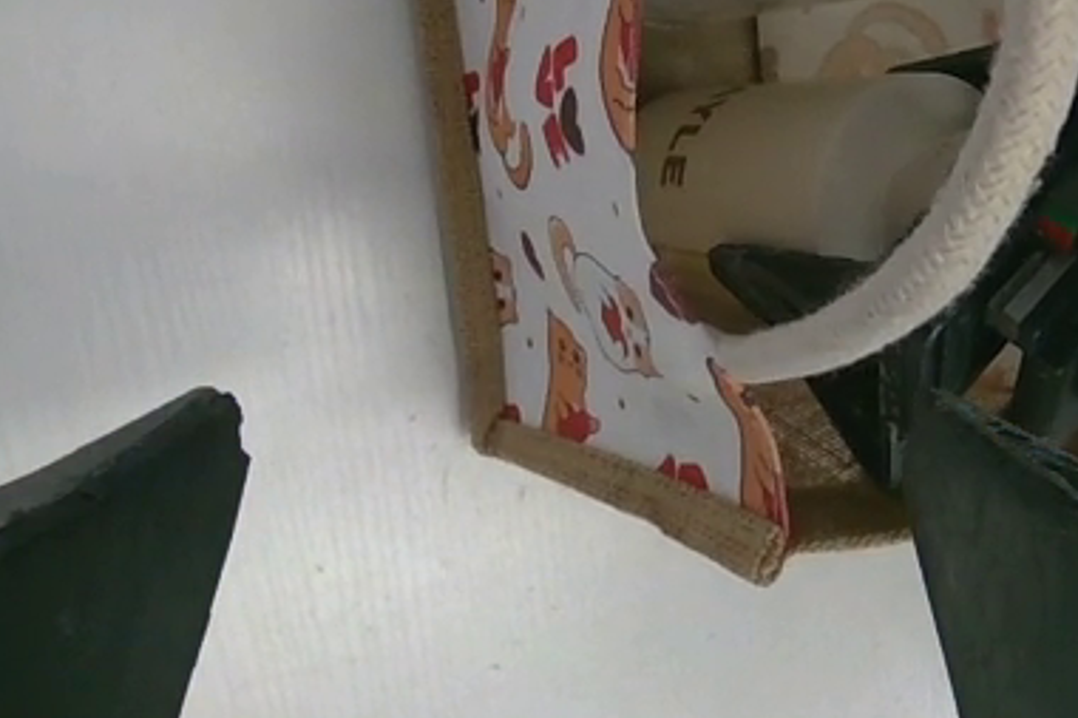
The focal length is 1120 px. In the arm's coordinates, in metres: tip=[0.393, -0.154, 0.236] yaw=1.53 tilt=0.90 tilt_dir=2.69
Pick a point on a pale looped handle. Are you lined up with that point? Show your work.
Pale looped handle: at (1034, 4)
Going straight down, the gripper lands at: (278, 284)
Gap right in the image ≈ 0.061 m
Gap up in the image ≈ 0.055 m
Image right, in the arm's axes = (cos(yaw), sin(yaw)) = (cos(1.53), sin(1.53)) = (0.041, 0.999)
Image up, in the arm's axes = (-sin(yaw), cos(yaw)) = (-0.999, 0.041)
Move = gap right × image right + gap up × image up = 0.061 × (0.041, 0.999) + 0.055 × (-0.999, 0.041) = (-0.052, 0.063) m
Target = tip + move = (0.393, -0.154) + (-0.052, 0.063) = (0.341, -0.091) m
Length of the move = √((-0.052)² + 0.063²) = 0.082 m
Lined up (within 0.02 m)? 0.082 ≥ 0.02, so no
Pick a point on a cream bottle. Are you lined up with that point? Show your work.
Cream bottle: at (815, 166)
Going straight down, the gripper lands at: (278, 284)
Gap right in the image ≈ 0.104 m
Gap up in the image ≈ 0.035 m
Image right, in the arm's axes = (cos(yaw), sin(yaw)) = (cos(1.53), sin(1.53)) = (0.041, 0.999)
Image up, in the arm's axes = (-sin(yaw), cos(yaw)) = (-0.999, 0.041)
Move = gap right × image right + gap up × image up = 0.104 × (0.041, 0.999) + 0.035 × (-0.999, 0.041) = (-0.031, 0.105) m
Target = tip + move = (0.393, -0.154) + (-0.031, 0.105) = (0.362, -0.049) m
Length of the move = √((-0.031)² + 0.105²) = 0.109 m
Lined up (within 0.02 m)? 0.109 ≥ 0.02, so no
